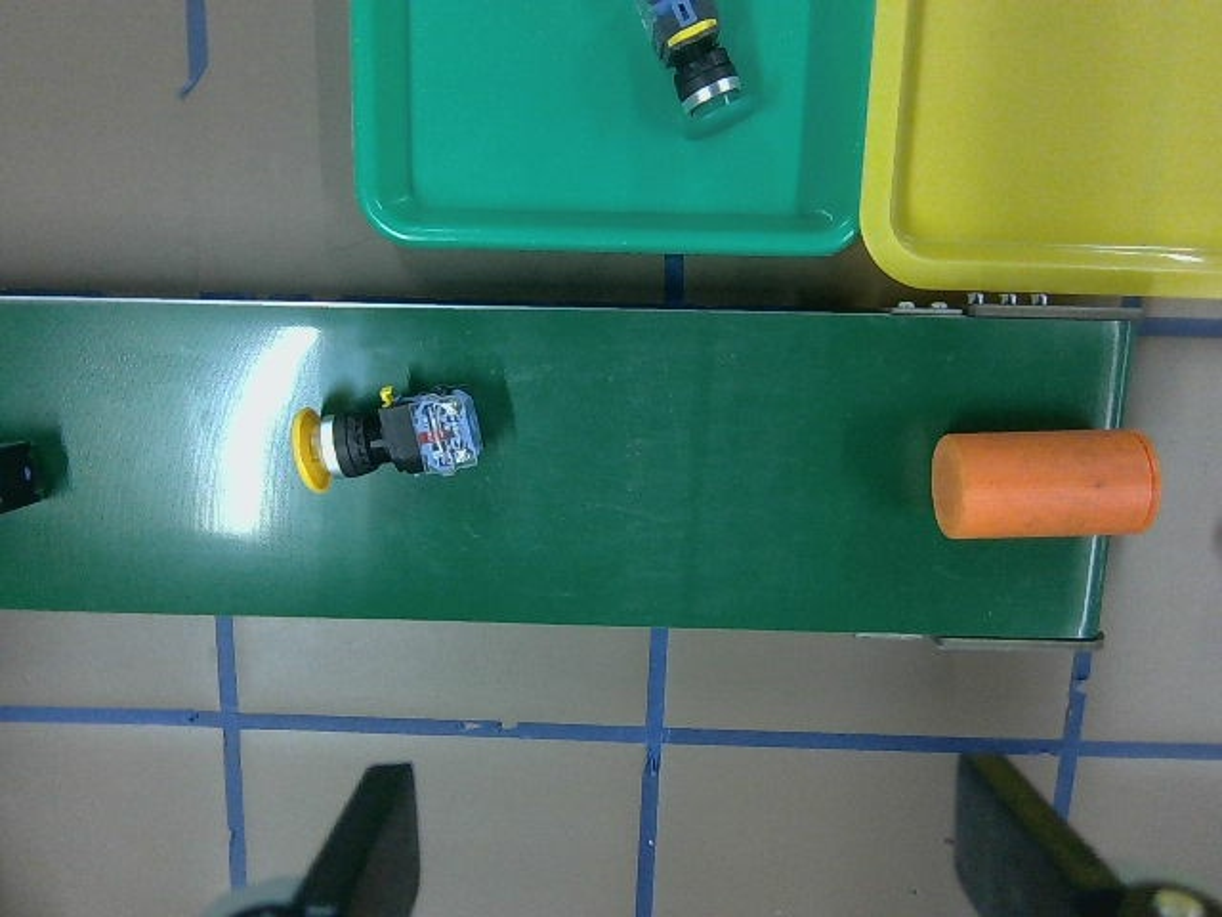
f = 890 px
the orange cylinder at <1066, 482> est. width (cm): 4
